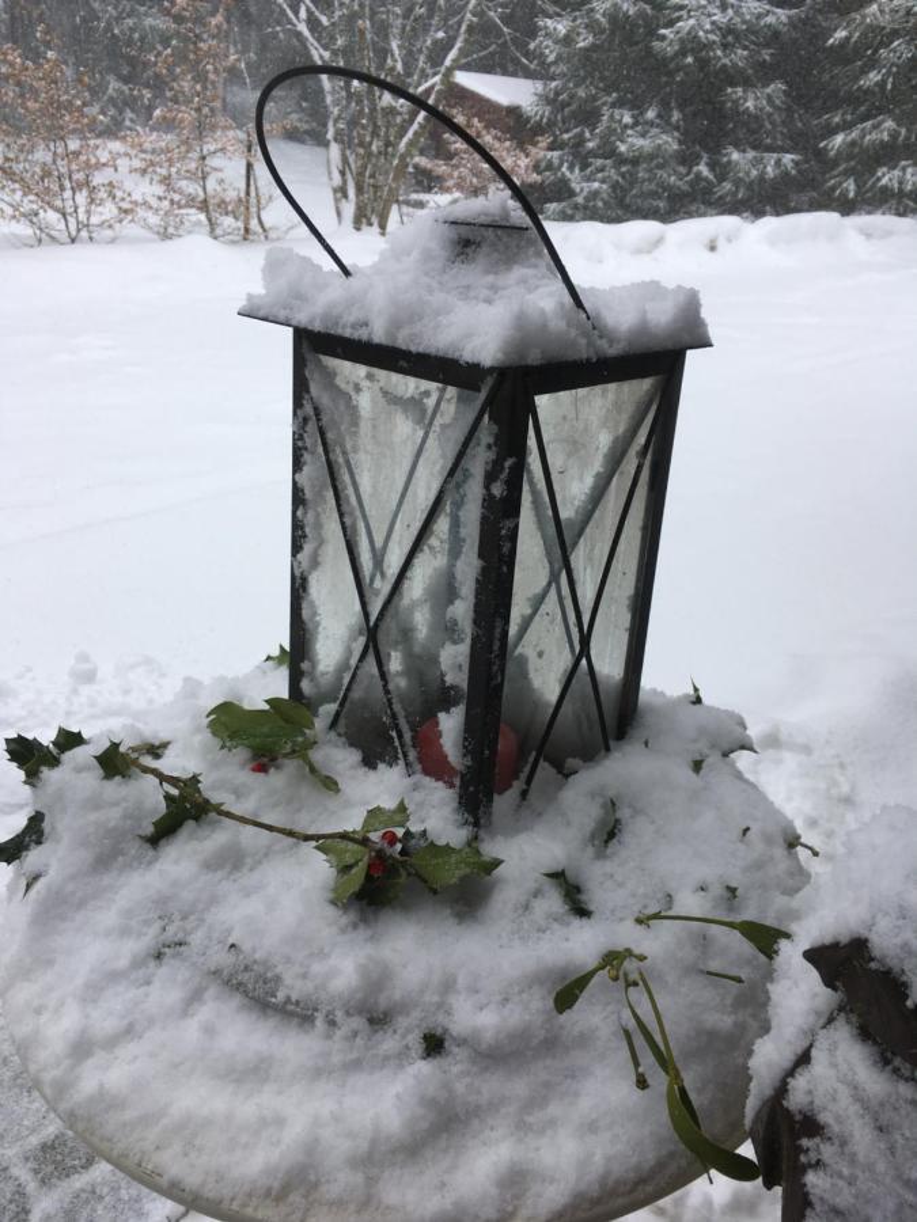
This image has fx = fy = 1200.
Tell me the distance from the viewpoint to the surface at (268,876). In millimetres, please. 660 mm.
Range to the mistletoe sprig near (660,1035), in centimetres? 56.8 cm.
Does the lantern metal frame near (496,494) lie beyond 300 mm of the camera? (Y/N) Y.
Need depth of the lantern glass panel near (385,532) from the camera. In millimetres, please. 686 mm.
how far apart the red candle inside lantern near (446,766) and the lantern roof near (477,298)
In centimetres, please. 26.8 cm.
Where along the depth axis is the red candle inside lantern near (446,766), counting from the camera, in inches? 27.7 in.
